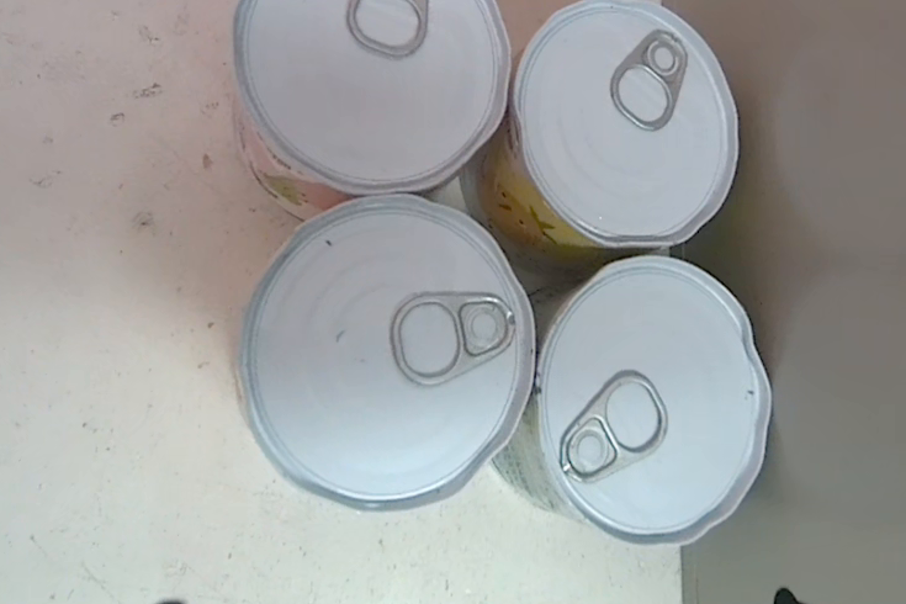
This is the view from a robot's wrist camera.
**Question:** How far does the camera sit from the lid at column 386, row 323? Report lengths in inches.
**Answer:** 8.3 inches.

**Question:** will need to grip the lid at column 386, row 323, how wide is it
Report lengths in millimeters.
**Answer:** 74 millimeters.

